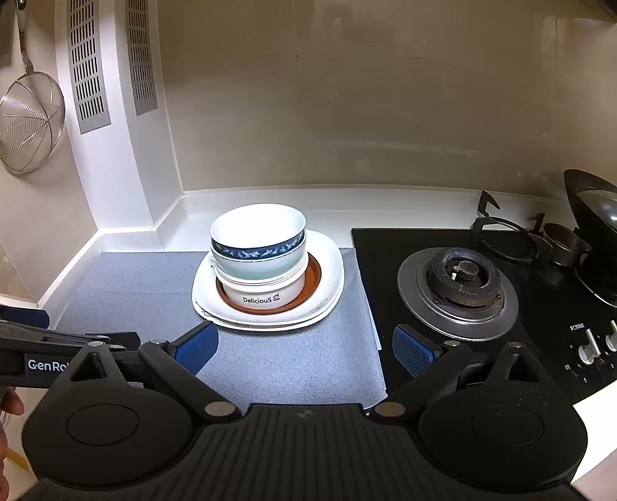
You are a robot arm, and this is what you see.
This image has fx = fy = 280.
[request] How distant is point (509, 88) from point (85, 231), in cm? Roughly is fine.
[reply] About 95 cm, straight-line.
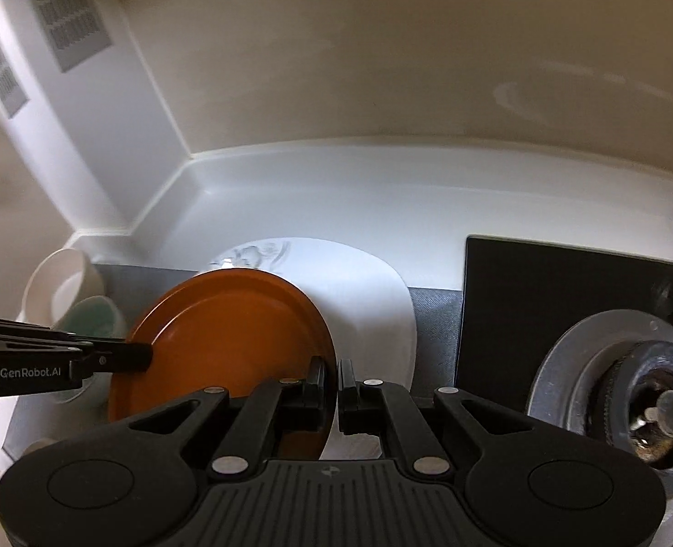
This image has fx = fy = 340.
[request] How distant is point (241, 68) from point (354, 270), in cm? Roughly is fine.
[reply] About 27 cm, straight-line.
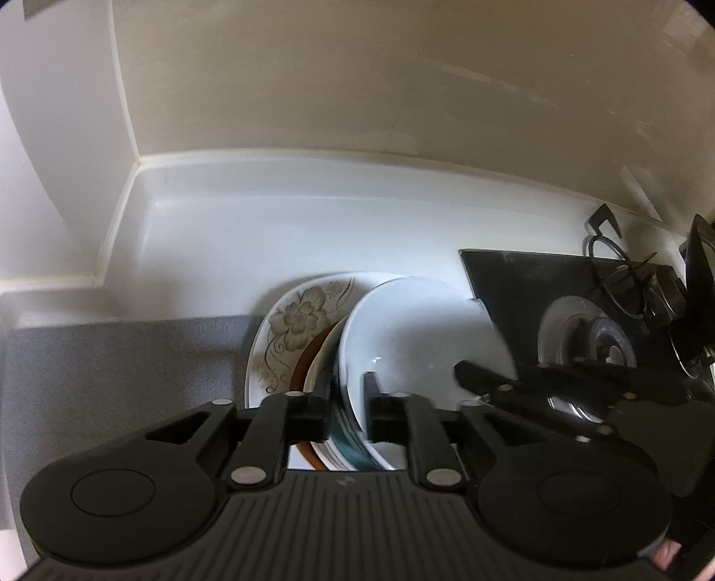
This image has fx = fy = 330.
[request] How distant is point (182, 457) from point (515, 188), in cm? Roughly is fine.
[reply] About 48 cm, straight-line.
